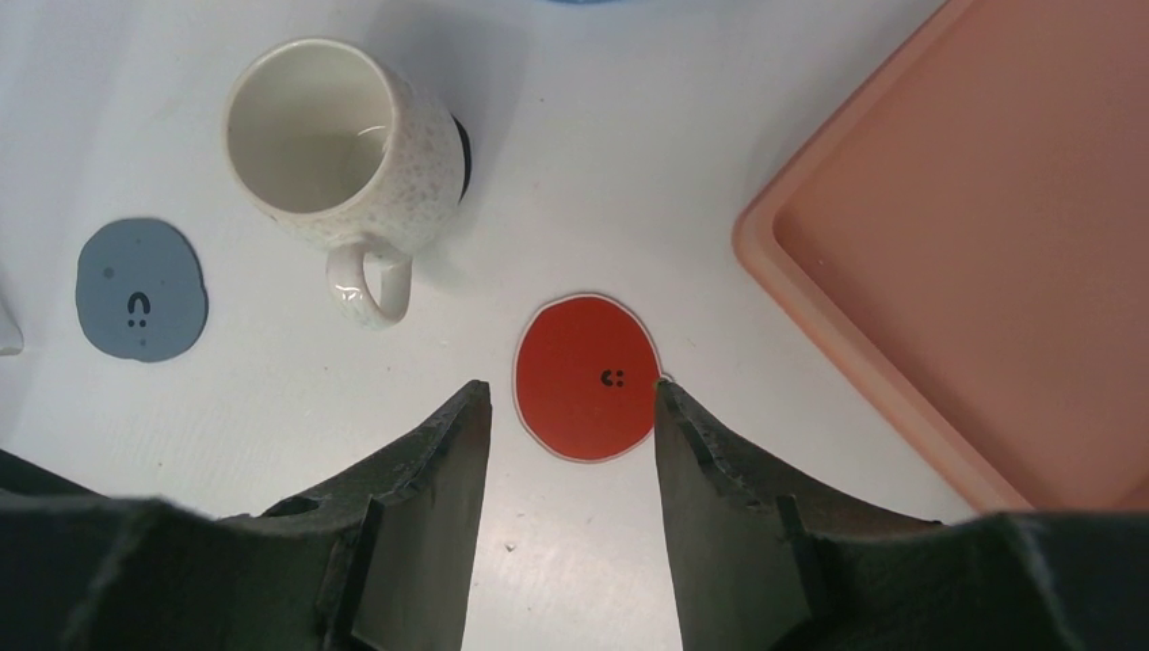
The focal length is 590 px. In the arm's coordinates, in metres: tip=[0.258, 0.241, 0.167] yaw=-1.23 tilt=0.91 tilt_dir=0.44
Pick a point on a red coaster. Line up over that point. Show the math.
Red coaster: pixel (588, 360)
Where the gripper would land: (613, 359)
Gap right in the image ≈ -0.013 m
Gap up in the image ≈ -0.001 m
Image right, in the arm's axes = (cos(yaw), sin(yaw)) = (cos(-1.23), sin(-1.23)) = (0.334, -0.942)
Image up, in the arm's axes = (-sin(yaw), cos(yaw)) = (0.942, 0.334)
Move = gap right × image right + gap up × image up = -0.013 × (0.334, -0.942) + (-0.001) × (0.942, 0.334) = (-0.005, 0.012) m
Goal = tip + move = (0.258, 0.241) + (-0.005, 0.012) = (0.253, 0.253) m
Distance to move = √((-0.005)² + 0.012²) = 0.013 m
Lined up before the move (within 0.02 m)? 0.013 < 0.02, so yes
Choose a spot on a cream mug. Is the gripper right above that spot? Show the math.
Cream mug: pixel (348, 148)
Where the gripper would land: (613, 359)
Gap right in the image ≈ -0.143 m
Gap up in the image ≈ 0.114 m
Image right, in the arm's axes = (cos(yaw), sin(yaw)) = (cos(-1.23), sin(-1.23)) = (0.334, -0.942)
Image up, in the arm's axes = (-sin(yaw), cos(yaw)) = (0.942, 0.334)
Move = gap right × image right + gap up × image up = -0.143 × (0.334, -0.942) + 0.114 × (0.942, 0.334) = (0.060, 0.173) m
Goal = tip + move = (0.258, 0.241) + (0.060, 0.173) = (0.318, 0.414) m
Distance to move = √(0.060² + 0.173²) = 0.183 m
Lined up (within 0.02 m)? 0.183 ≥ 0.02, so no
